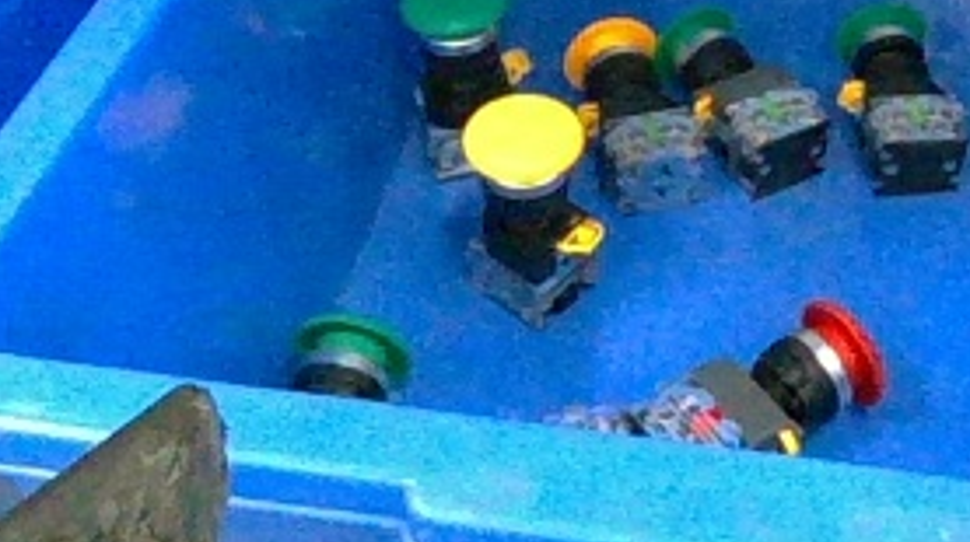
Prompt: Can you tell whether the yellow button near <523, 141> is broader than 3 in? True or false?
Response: false

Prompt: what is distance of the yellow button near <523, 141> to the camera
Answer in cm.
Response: I'd say 46.6 cm.

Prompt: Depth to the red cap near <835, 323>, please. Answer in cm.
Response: Somewhere near 45.0 cm.

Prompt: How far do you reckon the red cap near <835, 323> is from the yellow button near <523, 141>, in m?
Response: About 0.118 m.

